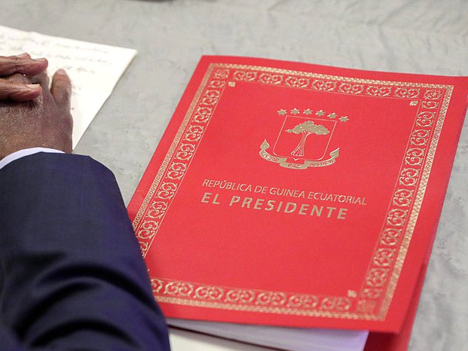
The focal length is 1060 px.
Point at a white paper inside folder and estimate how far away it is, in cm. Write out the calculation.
Pixel: (288, 338)
Endpoints: (169, 323), (363, 349)
Size in the image = sqrt((363 - 169)^2 + (349 - 323)^2) = 196 px
Actual size ≈ 15.2 cm
Depth = focal length * actual size / size in the image = 1060 * 15.2 / 196 = 82.2 cm
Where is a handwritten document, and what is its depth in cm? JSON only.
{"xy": [6, 42], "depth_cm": 115.6}
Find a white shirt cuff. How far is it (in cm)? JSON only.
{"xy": [21, 155], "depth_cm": 92.1}
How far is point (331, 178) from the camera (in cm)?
91.9
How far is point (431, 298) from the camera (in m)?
0.85
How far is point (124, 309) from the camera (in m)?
0.78
